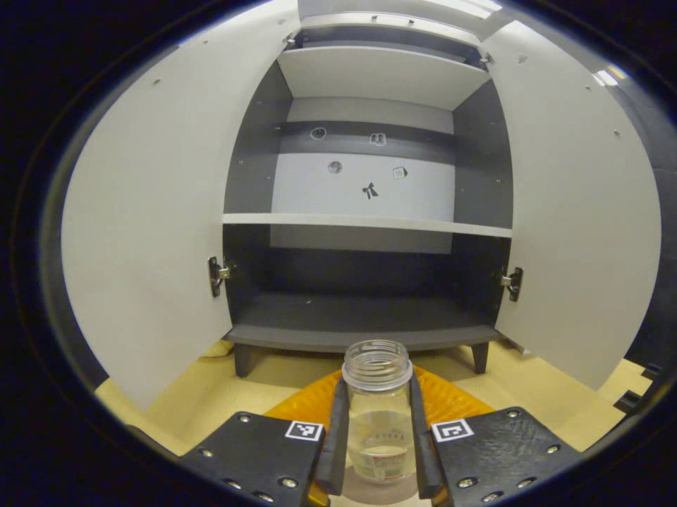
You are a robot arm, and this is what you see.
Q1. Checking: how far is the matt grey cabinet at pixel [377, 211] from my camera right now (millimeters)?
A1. 589 millimeters

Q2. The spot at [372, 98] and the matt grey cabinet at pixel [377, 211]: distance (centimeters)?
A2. 42.0 centimeters

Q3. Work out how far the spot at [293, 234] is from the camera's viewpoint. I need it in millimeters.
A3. 556 millimeters

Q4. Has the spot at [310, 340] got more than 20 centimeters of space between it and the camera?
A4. Yes

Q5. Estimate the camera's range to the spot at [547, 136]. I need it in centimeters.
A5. 17.7 centimeters

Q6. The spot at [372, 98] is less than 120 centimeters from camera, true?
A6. Yes

